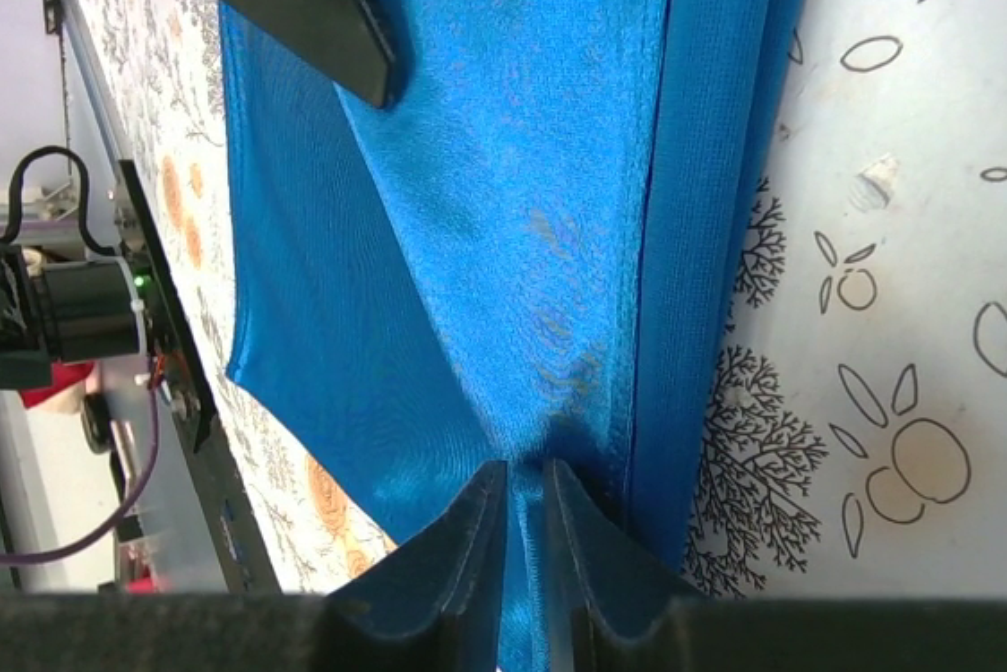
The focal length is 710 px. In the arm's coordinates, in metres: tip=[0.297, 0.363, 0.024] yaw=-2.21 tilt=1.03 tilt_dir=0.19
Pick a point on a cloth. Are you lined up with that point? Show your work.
Cloth: at (472, 278)
Spot straight below the gripper: (544, 470)
Offset right in the picture ≈ -0.026 m
Offset up in the picture ≈ 0.040 m
Picture right, in the arm's axes = (cos(yaw), sin(yaw)) = (cos(-2.21), sin(-2.21)) = (-0.597, -0.803)
Picture up, in the arm's axes = (-sin(yaw), cos(yaw)) = (0.803, -0.597)
Move = offset right · picture right + offset up · picture up = -0.026 · (-0.597, -0.803) + 0.040 · (0.803, -0.597) = (0.048, -0.003) m
Target = tip + move = (0.297, 0.363) + (0.048, -0.003) = (0.345, 0.360) m
Distance to move = √(0.048² + (-0.003)²) = 0.048 m
Lined up (within 0.02 m)? 0.048 ≥ 0.02, so no
